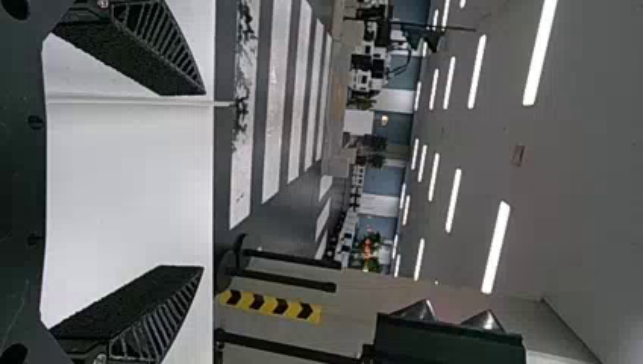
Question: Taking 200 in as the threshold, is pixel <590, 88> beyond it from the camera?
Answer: Nope.

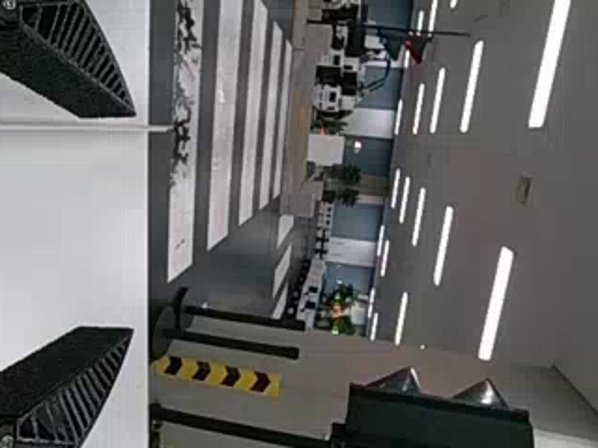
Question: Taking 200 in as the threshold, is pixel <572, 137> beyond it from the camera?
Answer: Nope.

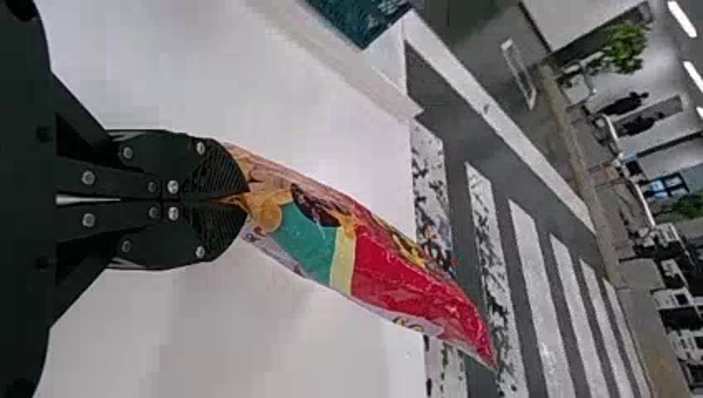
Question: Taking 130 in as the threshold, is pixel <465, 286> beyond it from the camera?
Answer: Nope.

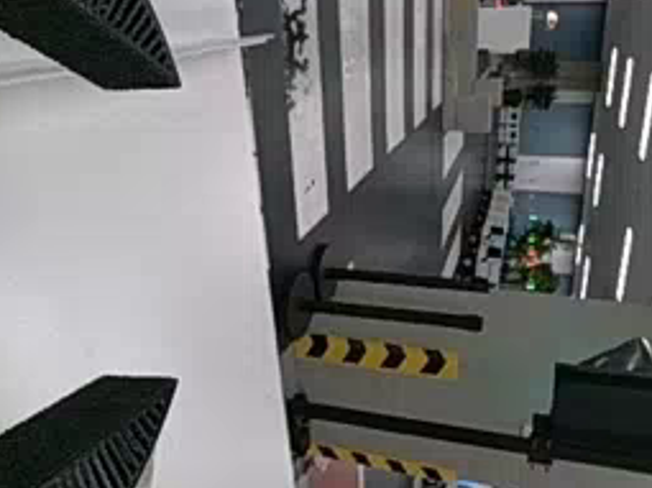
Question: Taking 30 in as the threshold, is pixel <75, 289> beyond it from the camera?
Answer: Nope.

